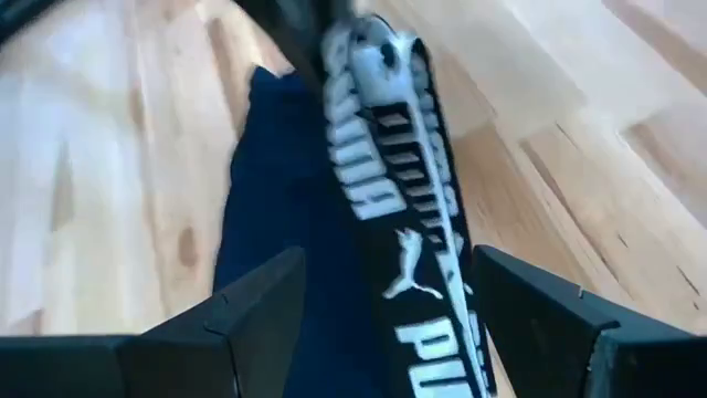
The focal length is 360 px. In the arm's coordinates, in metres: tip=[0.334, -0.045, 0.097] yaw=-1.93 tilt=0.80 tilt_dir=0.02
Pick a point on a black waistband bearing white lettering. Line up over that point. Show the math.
Black waistband bearing white lettering: pixel (414, 210)
Where the gripper would land: (418, 280)
Gap right in the picture ≈ 0.003 m
Gap up in the picture ≈ 0.024 m
Picture right, in the arm's axes = (cos(yaw), sin(yaw)) = (cos(-1.93), sin(-1.93)) = (-0.352, -0.936)
Picture up, in the arm's axes = (-sin(yaw), cos(yaw)) = (0.936, -0.352)
Move = gap right × picture right + gap up × picture up = 0.003 × (-0.352, -0.936) + 0.024 × (0.936, -0.352) = (0.021, -0.011) m
New position = tip + move = (0.334, -0.045) + (0.021, -0.011) = (0.355, -0.056) m
Distance to move = √(0.021² + (-0.011)²) = 0.024 m
Lined up before moving (within 0.02 m)? 0.024 ≥ 0.02, so no
